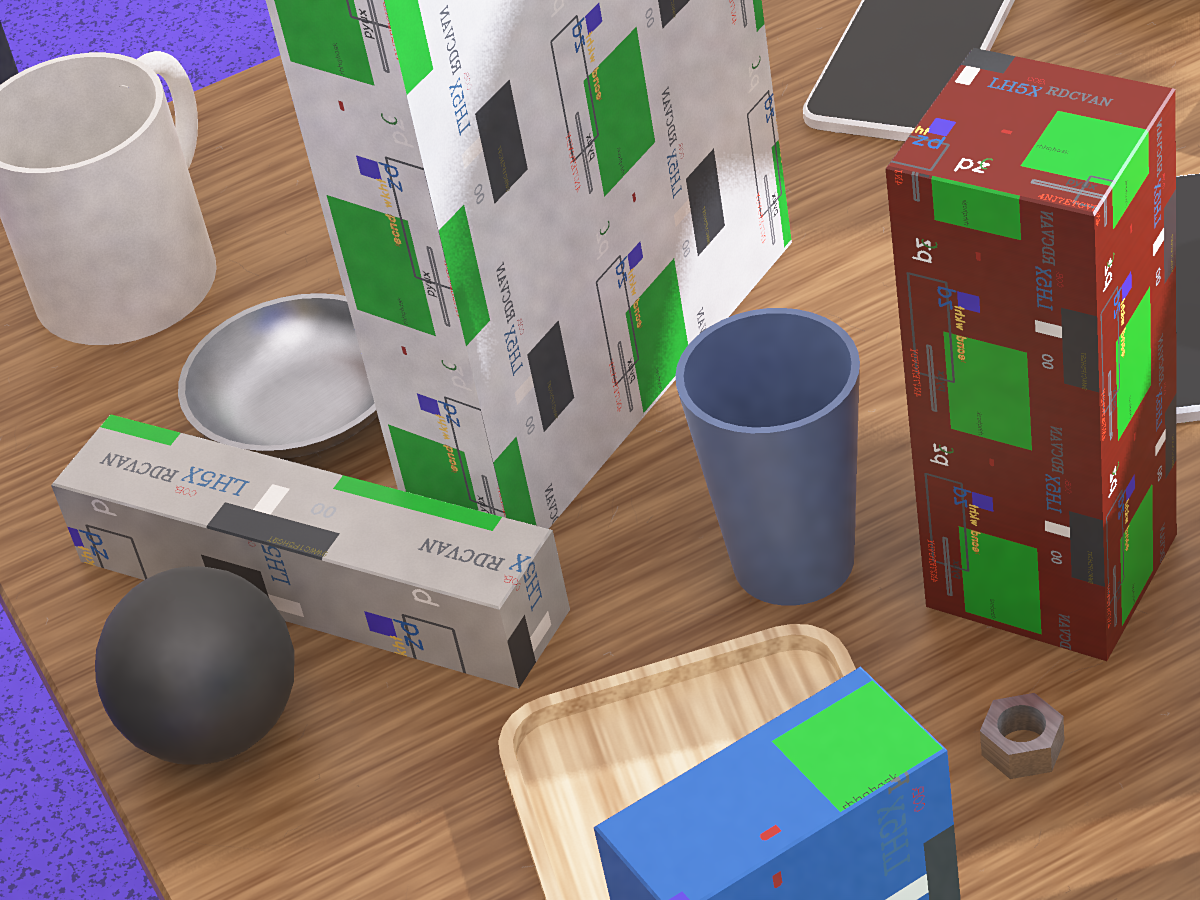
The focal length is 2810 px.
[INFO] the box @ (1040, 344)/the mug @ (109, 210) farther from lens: the mug
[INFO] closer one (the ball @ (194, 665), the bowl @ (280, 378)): the ball
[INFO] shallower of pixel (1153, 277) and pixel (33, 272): pixel (1153, 277)
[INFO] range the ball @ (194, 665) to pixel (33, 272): 11.2in
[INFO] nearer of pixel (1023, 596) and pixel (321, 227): pixel (1023, 596)
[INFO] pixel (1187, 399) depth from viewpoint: 43.1in
